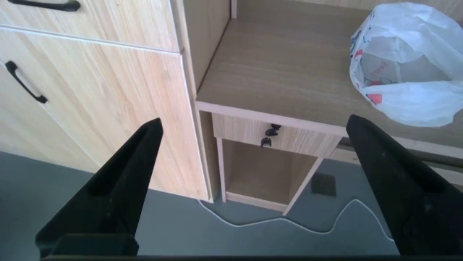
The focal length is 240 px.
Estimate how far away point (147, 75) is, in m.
0.470
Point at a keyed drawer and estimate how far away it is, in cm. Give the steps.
Pixel: (299, 141)
Endpoints: (213, 125), (334, 147)
Size in pixels = sqrt((334 - 213)^2 + (147 - 125)^2) = 123 px
Real size: about 28.4 cm
Distance = focal length * real size / size in pixels = 240 * 28.4 / 123 = 55.4 cm
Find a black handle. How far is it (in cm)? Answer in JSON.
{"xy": [42, 101], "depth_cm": 61.5}
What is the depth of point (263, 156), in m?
1.072
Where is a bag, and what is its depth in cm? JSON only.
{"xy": [406, 69], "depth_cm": 55.9}
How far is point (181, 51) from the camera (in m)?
0.411
